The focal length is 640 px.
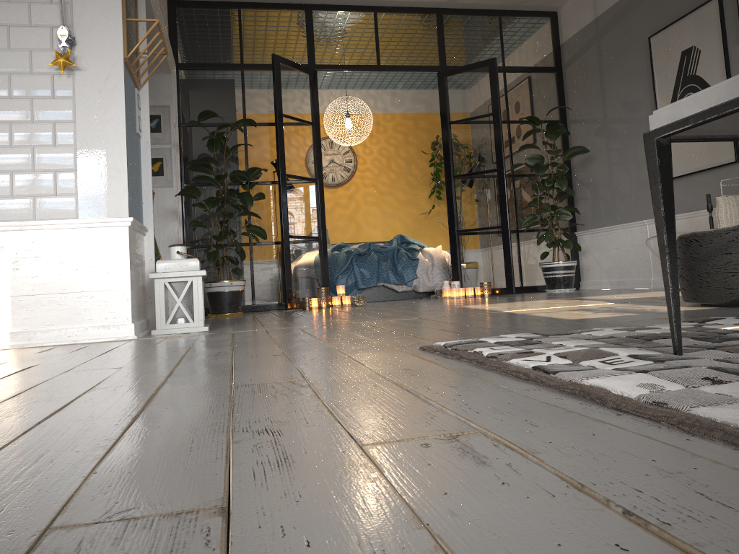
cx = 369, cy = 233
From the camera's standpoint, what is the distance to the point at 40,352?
8.77 ft

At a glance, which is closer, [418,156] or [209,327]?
[209,327]

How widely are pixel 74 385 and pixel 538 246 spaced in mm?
5664

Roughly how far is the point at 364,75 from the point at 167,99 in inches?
132

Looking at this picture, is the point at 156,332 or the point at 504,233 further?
the point at 504,233

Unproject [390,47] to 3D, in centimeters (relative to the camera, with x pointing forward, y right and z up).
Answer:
(648, 21, 188)

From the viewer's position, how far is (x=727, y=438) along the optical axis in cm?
69

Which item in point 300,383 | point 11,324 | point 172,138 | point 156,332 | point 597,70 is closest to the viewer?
point 300,383

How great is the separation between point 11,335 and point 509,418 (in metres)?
2.83

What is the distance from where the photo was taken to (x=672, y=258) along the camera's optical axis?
125 cm

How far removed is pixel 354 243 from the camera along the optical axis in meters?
8.83

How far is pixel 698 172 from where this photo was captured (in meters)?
4.88

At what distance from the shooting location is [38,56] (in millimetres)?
3113

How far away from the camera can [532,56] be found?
6804mm

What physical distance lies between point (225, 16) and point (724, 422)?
6.17m

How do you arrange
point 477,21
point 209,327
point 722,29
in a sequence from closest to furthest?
point 209,327
point 722,29
point 477,21

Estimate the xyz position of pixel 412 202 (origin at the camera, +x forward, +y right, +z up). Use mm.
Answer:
(9157, 616, 445)

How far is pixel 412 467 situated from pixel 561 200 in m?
6.06

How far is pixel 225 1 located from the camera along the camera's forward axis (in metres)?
6.16

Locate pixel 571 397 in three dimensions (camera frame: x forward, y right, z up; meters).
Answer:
(1.01, 0.32, -0.26)

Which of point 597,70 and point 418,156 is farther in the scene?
point 418,156

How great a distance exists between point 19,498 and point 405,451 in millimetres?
419

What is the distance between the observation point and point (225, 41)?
20.2ft
